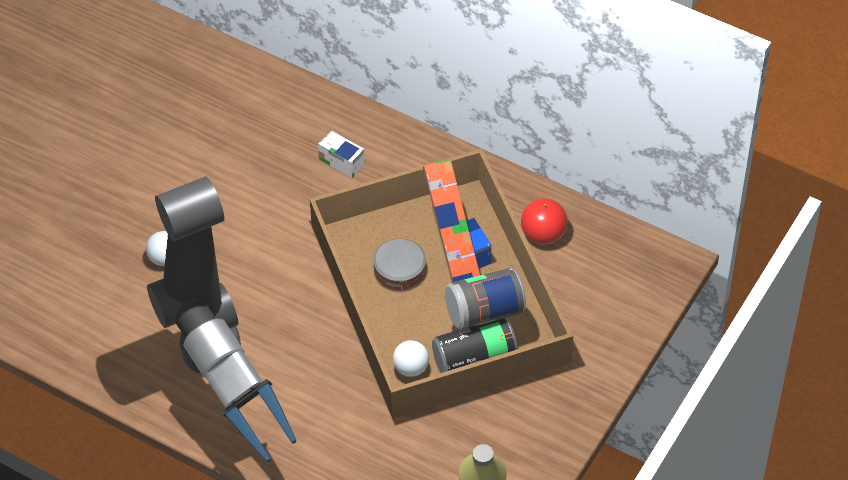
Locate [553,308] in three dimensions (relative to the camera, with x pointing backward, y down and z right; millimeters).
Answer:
(-3585, 108, 204)

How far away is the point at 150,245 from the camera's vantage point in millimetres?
3690

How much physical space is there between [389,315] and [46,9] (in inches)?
35.95

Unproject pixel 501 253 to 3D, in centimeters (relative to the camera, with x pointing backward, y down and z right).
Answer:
(-372.9, 2.2, 12.7)

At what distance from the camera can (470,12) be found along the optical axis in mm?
3671

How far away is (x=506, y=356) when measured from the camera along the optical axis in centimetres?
352.1

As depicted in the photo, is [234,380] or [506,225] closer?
[234,380]

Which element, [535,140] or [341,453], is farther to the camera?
[535,140]

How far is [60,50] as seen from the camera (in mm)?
4009

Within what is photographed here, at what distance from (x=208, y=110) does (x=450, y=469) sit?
0.829 m

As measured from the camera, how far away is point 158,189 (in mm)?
3820

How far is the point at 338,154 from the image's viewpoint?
3.804 m

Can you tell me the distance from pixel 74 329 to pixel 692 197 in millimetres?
1021

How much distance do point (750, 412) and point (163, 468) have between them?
49.07 inches

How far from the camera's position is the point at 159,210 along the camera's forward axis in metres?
3.332

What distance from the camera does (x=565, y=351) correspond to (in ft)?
11.711
